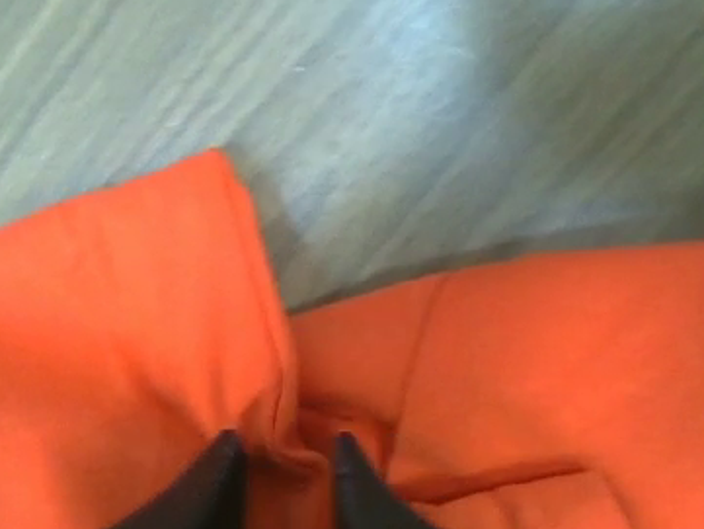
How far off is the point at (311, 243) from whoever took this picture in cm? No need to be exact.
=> 16 cm
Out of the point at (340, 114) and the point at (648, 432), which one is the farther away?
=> the point at (340, 114)
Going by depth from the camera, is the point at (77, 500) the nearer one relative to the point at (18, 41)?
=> yes
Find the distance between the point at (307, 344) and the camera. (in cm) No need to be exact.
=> 15 cm
